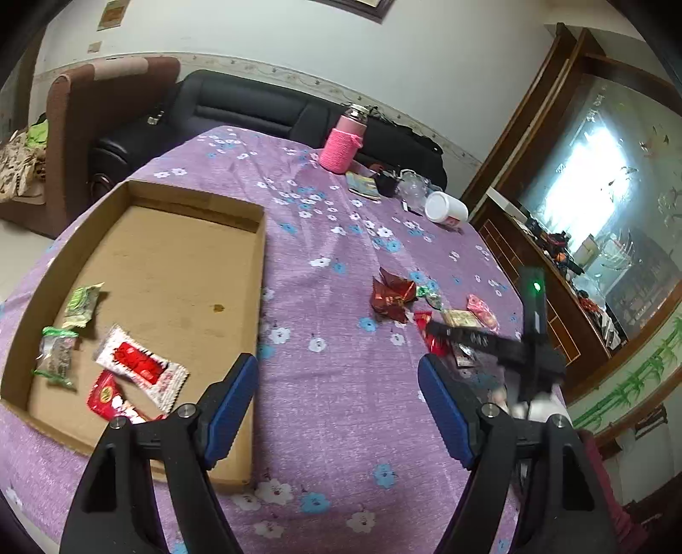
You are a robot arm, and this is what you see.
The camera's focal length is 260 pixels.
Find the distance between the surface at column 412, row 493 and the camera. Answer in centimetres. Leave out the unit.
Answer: 17.3
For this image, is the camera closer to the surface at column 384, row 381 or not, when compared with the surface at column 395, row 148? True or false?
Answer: true
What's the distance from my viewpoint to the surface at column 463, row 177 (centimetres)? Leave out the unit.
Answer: 177.3
